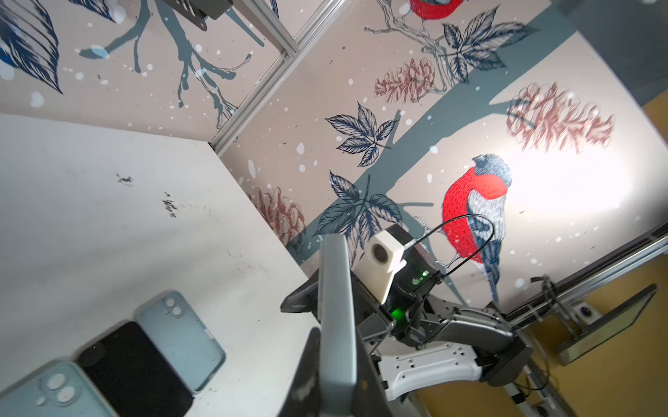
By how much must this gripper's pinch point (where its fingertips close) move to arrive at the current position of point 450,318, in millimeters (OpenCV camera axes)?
(202, 134, 308)

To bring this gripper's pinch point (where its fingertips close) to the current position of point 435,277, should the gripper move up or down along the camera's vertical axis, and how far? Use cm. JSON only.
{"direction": "down", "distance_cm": 4.7}

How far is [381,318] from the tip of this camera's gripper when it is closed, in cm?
17.5

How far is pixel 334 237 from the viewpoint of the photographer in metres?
0.100

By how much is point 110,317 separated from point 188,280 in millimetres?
128

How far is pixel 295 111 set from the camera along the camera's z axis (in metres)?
0.782

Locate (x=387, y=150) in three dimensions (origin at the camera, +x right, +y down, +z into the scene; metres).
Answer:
(0.167, -0.149, 0.711)

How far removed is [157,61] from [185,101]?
13.1cm

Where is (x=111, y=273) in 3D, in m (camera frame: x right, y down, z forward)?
(-0.344, 0.103, 0.365)

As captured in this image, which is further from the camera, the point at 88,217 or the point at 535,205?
the point at 535,205

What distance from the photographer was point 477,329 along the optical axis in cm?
41.4

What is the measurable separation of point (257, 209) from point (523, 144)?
0.838 meters

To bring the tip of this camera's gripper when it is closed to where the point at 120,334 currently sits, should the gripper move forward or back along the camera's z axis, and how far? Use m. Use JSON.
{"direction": "forward", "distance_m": 0.228}

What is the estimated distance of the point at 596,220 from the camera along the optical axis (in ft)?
2.019

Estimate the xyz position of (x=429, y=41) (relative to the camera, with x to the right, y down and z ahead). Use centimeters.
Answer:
(26.7, -41.7, 64.7)

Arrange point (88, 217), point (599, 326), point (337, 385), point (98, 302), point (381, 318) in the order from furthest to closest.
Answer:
point (599, 326)
point (88, 217)
point (98, 302)
point (381, 318)
point (337, 385)

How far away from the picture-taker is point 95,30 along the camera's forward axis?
40.9 centimetres

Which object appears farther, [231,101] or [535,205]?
[231,101]

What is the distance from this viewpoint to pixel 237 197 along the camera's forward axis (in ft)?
2.461

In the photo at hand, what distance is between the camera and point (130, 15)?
1.395ft

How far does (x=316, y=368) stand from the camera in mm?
70

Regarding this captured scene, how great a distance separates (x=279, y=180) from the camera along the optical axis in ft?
2.721

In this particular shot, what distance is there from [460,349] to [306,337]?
0.357 metres

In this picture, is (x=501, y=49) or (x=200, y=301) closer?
(x=200, y=301)

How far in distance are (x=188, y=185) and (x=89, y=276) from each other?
1.015 feet

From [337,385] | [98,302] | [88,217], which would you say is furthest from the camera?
[88,217]

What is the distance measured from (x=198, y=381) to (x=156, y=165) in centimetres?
45.8
